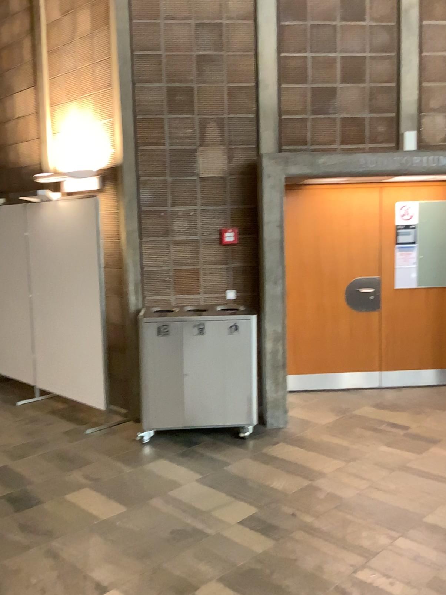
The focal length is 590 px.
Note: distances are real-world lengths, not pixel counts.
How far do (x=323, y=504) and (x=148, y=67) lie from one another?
3.62m

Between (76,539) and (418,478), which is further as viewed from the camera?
(418,478)

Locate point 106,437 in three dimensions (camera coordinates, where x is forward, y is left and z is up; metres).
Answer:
(4.72, 0.92, -1.11)

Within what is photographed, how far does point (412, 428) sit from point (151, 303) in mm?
2356

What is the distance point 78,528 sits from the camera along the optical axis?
3.34 m

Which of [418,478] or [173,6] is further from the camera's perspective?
[173,6]

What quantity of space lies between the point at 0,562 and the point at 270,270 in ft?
9.10

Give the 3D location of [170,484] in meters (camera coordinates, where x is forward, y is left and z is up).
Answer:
(3.86, 0.34, -1.21)

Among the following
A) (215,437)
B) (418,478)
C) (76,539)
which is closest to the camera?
(76,539)

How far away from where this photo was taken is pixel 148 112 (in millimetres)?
4902

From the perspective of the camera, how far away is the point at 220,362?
459 cm

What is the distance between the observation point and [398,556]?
2.95 meters

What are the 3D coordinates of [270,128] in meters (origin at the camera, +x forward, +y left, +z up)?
(4.81, -0.39, 1.39)

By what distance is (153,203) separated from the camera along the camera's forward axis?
4979mm

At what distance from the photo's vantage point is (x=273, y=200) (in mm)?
4708

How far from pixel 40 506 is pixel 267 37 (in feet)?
12.8

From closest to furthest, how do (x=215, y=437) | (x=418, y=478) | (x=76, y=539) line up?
(x=76, y=539), (x=418, y=478), (x=215, y=437)

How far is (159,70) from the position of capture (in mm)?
4860

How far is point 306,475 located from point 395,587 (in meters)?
1.24

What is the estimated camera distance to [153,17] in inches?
190

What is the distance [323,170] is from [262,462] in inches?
92.9

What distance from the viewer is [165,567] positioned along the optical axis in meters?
2.94
